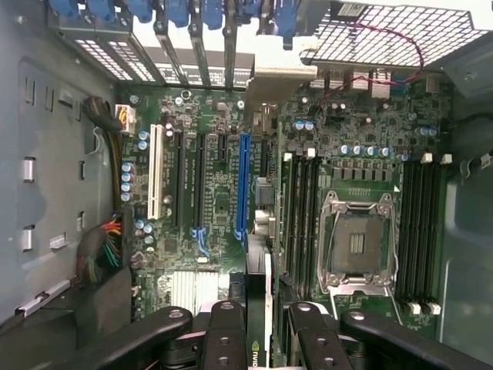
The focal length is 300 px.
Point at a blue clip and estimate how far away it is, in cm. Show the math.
Location: (212, 11)
Edges: (202, 15), (223, 15)
Span in pixels = 223 - 202 = 21 px
Actual span ≈ 1.2 cm
Distance = focal length · actual span / span in pixels = 300 · 1.2 / 21 = 17.1 cm
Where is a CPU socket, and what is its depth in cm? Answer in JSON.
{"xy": [356, 243], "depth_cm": 30.0}
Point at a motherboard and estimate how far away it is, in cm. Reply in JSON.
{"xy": [215, 208], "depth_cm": 29.2}
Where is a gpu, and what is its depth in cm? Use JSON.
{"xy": [259, 308], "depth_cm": 12.8}
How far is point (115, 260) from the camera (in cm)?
26.2
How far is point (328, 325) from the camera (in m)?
0.102
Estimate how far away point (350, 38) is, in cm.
21.3
